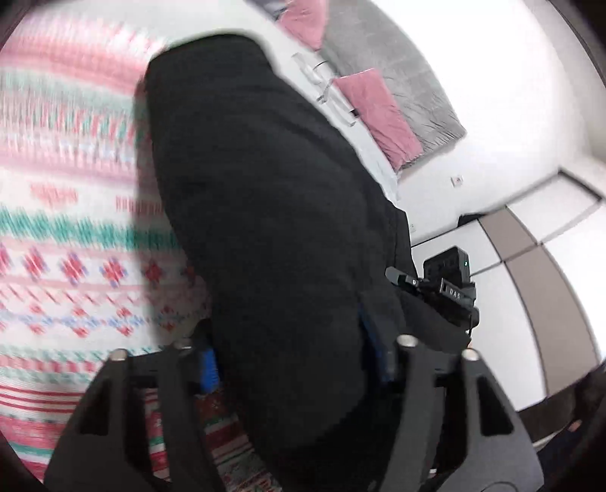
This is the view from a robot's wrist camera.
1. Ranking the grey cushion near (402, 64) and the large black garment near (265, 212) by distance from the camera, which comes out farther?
grey cushion
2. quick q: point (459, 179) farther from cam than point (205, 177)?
Yes.
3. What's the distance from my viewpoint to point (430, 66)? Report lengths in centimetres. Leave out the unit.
106.5
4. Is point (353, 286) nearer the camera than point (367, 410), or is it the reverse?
point (367, 410)
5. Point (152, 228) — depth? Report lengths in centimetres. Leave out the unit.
13.4
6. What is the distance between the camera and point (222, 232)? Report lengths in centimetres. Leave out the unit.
9.1
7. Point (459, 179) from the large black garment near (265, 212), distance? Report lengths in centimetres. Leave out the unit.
206.7
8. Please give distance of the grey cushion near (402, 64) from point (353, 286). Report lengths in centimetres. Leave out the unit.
174.1
